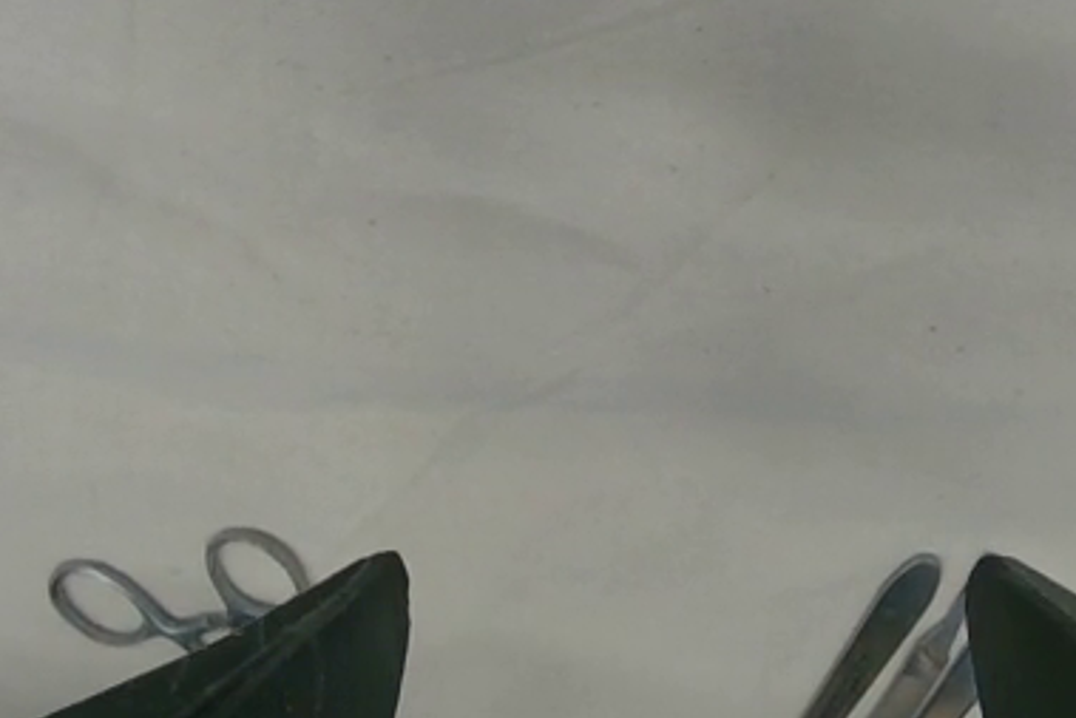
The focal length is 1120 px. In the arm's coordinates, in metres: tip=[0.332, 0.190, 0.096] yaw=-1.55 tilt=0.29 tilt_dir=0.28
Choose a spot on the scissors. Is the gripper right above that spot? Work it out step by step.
Scissors: at (78, 614)
Going straight down, the gripper lands at: (721, 295)
Offset right in the picture ≈ -0.166 m
Offset up in the picture ≈ -0.100 m
Picture right, in the arm's axes = (cos(yaw), sin(yaw)) = (cos(-1.55), sin(-1.55)) = (0.021, -1.000)
Picture up, in the arm's axes = (-sin(yaw), cos(yaw)) = (1.000, 0.021)
Move = offset right × picture right + offset up × picture up = -0.166 × (0.021, -1.000) + (-0.100) × (1.000, 0.021) = (-0.103, 0.164) m
Target = tip + move = (0.332, 0.190) + (-0.103, 0.164) = (0.229, 0.354) m
Distance to move = √((-0.103)² + 0.164²) = 0.194 m
Lined up (within 0.02 m)? 0.194 ≥ 0.02, so no
